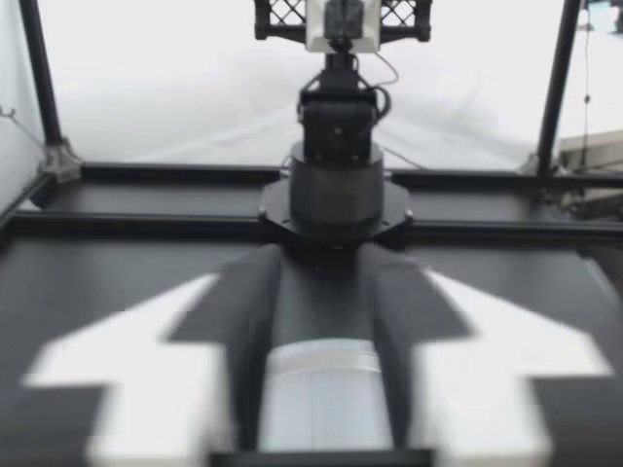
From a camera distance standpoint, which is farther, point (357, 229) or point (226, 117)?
point (226, 117)

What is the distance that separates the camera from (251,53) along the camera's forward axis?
97.8 centimetres

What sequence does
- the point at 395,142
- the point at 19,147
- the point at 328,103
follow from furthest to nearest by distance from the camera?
the point at 395,142
the point at 19,147
the point at 328,103

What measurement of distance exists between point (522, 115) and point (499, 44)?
0.121 m

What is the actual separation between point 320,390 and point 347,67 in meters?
0.340

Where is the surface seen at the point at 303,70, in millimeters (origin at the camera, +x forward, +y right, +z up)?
(996, -44, 257)

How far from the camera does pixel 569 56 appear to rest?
86.2 cm

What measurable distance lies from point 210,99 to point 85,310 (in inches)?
18.50

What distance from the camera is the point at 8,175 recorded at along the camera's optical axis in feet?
2.852

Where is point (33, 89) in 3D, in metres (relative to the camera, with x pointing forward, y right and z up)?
(0.937, -0.450, 0.214)

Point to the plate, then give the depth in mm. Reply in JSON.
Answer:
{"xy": [321, 390], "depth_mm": 548}

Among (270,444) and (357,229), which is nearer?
(270,444)

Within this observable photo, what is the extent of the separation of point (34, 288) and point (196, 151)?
16.68 inches

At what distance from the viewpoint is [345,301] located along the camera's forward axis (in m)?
0.677

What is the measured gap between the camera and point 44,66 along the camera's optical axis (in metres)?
0.918

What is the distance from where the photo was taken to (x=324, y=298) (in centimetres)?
67.9

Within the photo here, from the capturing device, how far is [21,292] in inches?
26.60

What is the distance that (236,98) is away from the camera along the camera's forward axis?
100.9 centimetres
